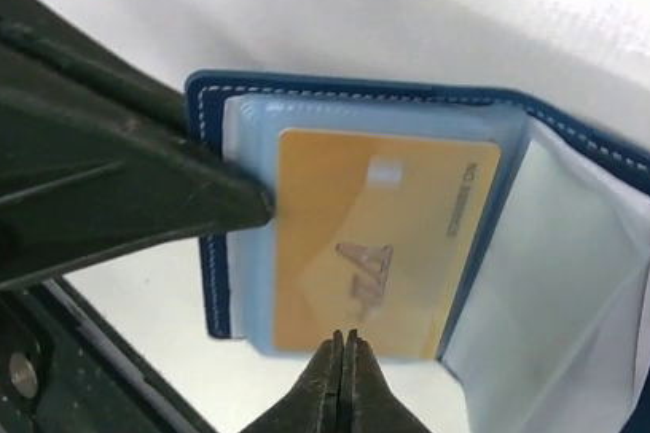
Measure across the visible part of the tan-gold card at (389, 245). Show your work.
True size ≈ 5.2 cm
Edges: (278, 239), (469, 251)
Apparent size = sqrt((469 - 278)^2 + (251 - 239)^2) = 191 px
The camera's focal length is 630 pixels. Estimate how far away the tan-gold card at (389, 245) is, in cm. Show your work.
Depth = focal length * true size / apparent size = 630 * 5.2 / 191 = 17.2 cm
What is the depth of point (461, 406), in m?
0.221
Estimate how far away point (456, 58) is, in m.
0.193
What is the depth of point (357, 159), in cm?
15.1
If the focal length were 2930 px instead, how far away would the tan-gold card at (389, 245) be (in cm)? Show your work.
Depth = focal length * true size / apparent size = 2930 * 5.2 / 191 = 79.8 cm
